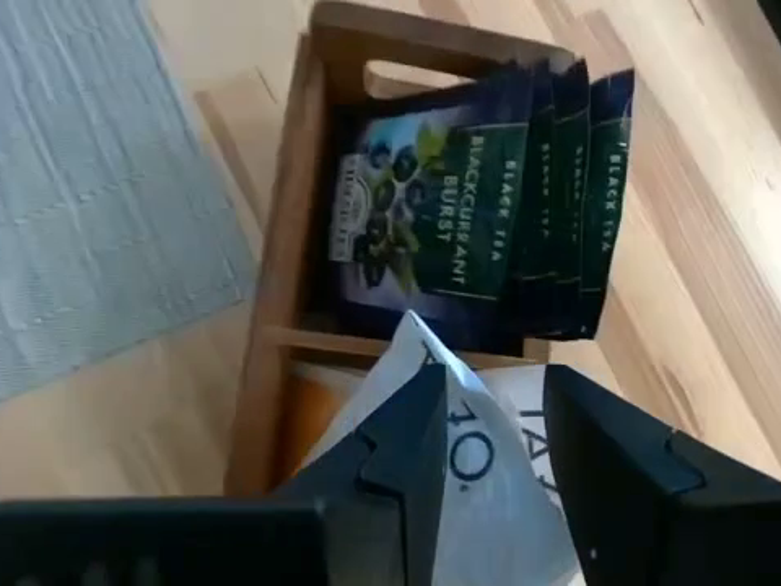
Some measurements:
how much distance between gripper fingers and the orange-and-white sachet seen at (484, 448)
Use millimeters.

13 mm.

